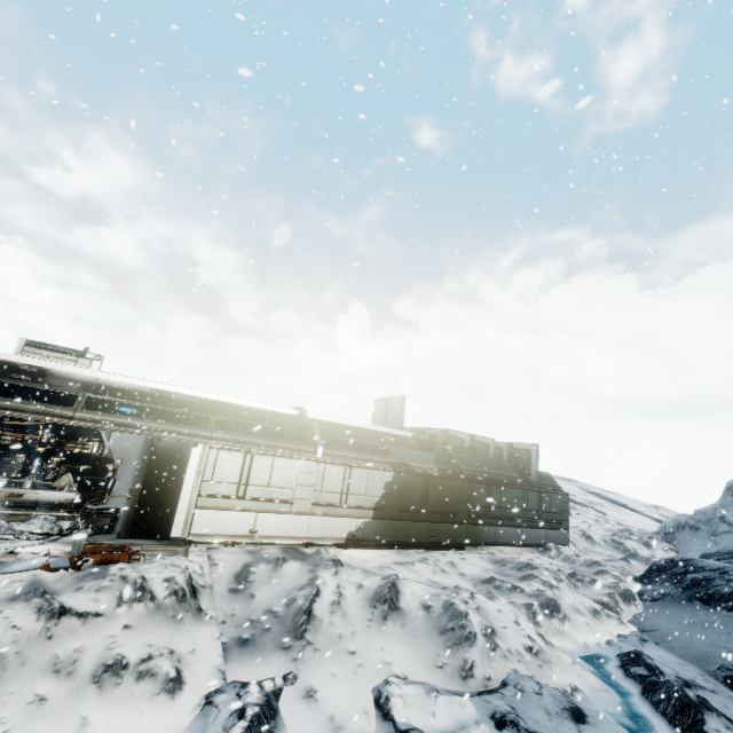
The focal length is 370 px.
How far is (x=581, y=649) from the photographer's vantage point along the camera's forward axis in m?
9.91

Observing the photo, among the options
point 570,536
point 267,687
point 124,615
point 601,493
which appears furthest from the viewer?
point 601,493

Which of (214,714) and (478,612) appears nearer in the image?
(214,714)

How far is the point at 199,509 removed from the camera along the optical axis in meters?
10.8

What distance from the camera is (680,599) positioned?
1353 centimetres

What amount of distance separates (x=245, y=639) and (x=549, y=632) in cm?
818

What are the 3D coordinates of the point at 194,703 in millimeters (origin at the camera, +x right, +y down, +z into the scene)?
(-2688, 5259, 5715)

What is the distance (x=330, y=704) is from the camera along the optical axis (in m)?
6.18

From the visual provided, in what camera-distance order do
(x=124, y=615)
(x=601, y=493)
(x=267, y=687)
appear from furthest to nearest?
(x=601, y=493), (x=124, y=615), (x=267, y=687)

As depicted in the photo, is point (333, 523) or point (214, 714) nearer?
point (214, 714)

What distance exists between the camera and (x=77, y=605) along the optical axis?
6445 millimetres

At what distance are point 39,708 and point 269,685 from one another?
3190mm

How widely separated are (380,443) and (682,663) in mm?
10760

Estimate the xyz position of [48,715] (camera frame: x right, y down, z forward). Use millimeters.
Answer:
(-4363, 4788, 5031)

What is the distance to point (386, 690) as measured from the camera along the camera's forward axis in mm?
6656

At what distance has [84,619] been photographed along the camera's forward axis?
6.31m

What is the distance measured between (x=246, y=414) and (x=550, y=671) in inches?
460

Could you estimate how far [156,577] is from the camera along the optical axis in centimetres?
766

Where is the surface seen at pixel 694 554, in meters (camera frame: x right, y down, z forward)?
(21.31, 12.23, 23.80)

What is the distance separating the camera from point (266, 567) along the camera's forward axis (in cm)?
954

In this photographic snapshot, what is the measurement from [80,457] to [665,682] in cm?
2098

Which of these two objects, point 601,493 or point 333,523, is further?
point 601,493

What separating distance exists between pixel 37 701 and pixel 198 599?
10.3 ft
